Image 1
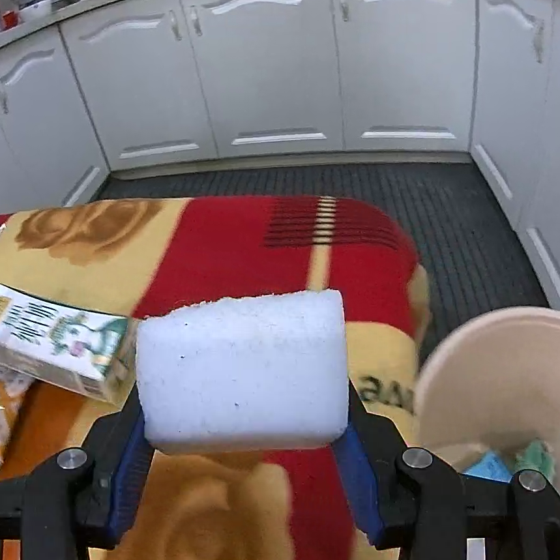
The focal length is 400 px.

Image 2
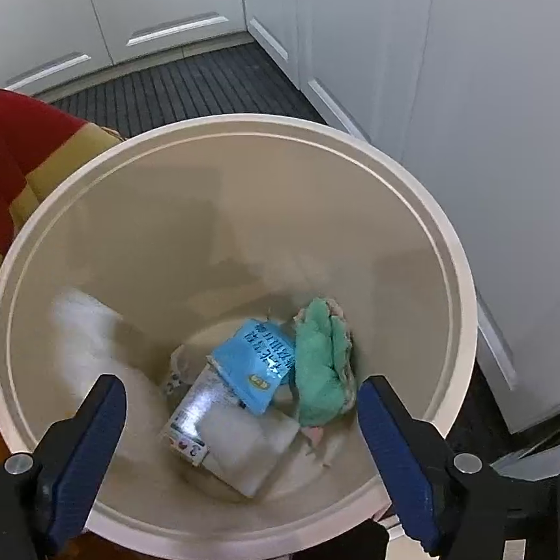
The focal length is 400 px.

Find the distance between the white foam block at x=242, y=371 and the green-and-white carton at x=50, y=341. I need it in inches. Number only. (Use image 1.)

7.0

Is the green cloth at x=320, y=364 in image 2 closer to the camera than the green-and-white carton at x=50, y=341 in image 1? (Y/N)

N.

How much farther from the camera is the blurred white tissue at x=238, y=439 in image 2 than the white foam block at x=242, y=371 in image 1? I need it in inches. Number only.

9.3

